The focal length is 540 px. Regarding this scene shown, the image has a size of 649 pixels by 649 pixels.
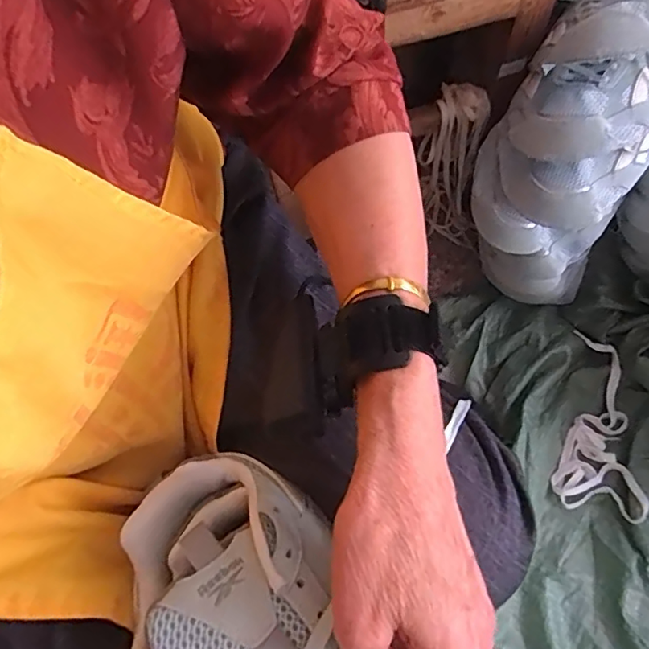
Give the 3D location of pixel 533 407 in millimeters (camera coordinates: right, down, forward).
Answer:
(283, 111, 716)

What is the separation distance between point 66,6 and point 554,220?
485 millimetres

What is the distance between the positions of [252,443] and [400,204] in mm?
168

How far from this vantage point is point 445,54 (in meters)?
0.843

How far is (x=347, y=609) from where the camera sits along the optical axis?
8.49 inches

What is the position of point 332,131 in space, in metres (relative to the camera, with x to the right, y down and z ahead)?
(0.004, -0.098, 0.271)

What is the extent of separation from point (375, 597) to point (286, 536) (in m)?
0.081

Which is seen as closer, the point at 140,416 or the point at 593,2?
the point at 140,416

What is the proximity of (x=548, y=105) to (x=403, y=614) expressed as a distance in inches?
19.47

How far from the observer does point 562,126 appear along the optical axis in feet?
1.588

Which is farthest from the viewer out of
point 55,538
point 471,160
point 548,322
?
point 548,322

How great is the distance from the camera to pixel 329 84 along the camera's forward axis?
0.881 feet

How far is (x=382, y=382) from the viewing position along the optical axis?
0.755 feet

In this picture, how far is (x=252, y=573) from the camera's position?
279 mm

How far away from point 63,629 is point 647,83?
65.7cm

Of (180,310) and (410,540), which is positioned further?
(180,310)

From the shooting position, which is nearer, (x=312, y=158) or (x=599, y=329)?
(x=312, y=158)

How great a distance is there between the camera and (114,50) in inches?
8.59

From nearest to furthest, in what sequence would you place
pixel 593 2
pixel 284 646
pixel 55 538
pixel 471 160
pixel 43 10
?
pixel 43 10, pixel 284 646, pixel 55 538, pixel 593 2, pixel 471 160

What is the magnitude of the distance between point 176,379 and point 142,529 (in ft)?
0.282

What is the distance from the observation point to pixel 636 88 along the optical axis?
0.524m

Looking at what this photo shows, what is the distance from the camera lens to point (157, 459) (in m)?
0.359

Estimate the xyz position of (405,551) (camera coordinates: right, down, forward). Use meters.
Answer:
(0.033, 0.089, 0.216)
